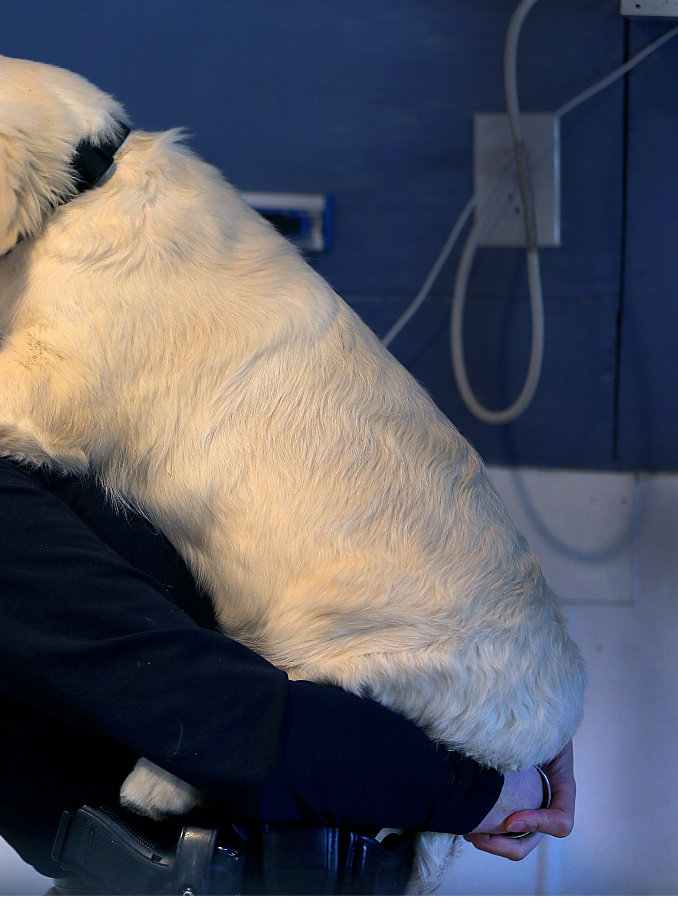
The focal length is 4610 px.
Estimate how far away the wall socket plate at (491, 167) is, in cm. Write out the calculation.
Endpoints: (521, 113), (521, 247)
Real size ~ 8.3 cm
Size in the image = 247 - 113 = 134 px
Distance from the camera = focal length * real size / size in the image = 4610 * 8.3 / 134 = 285.5 cm
